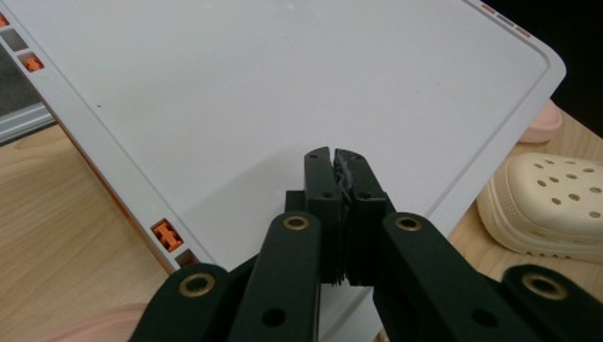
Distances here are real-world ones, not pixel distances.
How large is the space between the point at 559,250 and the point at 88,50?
0.41 metres

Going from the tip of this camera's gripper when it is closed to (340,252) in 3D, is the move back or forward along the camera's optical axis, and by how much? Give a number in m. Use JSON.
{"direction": "back", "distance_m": 0.032}

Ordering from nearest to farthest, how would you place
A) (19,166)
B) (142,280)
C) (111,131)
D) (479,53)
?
(111,131) → (479,53) → (142,280) → (19,166)

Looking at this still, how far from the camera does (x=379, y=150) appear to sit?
0.13 m

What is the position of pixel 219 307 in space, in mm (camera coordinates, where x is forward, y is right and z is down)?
(52, -14, 23)

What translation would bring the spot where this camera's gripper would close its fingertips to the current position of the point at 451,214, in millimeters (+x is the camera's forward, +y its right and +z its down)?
(4, 47, 14)

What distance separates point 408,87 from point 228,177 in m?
0.10

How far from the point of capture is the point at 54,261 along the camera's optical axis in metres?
0.23

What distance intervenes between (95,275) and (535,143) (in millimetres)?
510

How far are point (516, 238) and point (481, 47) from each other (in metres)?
0.21

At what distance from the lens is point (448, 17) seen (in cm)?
19.2

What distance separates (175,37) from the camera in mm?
133

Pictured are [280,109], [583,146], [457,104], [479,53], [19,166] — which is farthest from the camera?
[583,146]

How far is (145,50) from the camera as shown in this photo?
126 millimetres

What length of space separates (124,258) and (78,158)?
0.10 m

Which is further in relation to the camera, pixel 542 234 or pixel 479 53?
pixel 542 234

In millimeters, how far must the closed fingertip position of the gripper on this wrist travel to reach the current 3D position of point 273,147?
23

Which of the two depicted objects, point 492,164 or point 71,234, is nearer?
point 492,164

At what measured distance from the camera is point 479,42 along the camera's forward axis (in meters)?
0.18

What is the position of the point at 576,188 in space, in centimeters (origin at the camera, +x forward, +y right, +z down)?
(28.7, 25.8, 1.7)

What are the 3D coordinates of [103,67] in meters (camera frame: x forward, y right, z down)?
(0.117, -0.076, -0.040)

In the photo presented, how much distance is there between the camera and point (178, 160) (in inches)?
4.13

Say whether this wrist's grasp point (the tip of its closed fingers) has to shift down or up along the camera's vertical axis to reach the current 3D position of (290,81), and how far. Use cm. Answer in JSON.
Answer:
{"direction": "up", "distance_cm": 4.1}

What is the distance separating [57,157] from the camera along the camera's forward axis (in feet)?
0.88

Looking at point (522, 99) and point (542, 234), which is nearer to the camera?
point (522, 99)

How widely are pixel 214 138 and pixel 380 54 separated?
98mm

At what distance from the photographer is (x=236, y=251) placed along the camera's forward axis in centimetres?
9.4
